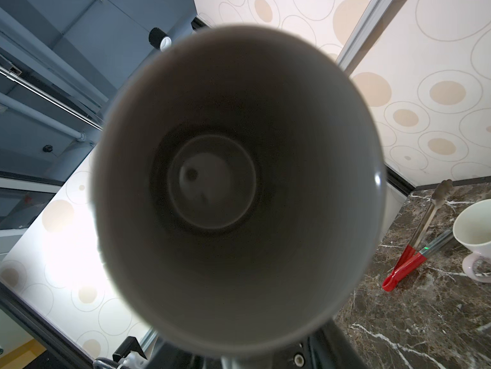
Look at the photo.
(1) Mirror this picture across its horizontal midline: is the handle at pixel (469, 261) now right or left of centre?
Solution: right
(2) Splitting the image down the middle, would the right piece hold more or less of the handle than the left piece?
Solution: more
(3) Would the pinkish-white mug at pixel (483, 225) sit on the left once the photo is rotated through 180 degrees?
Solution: yes
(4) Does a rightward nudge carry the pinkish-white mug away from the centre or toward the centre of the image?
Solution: away from the centre
